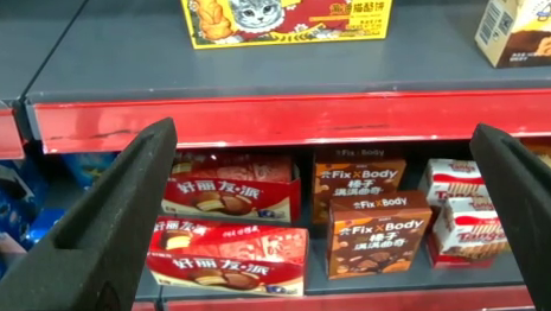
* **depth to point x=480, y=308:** 76cm
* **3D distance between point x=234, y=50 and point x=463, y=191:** 50cm
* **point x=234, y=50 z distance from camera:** 36cm
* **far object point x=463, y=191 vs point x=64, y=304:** point x=463, y=191
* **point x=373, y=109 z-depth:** 33cm
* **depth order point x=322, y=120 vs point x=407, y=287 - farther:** point x=407, y=287
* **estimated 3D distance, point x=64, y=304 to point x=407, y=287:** 74cm
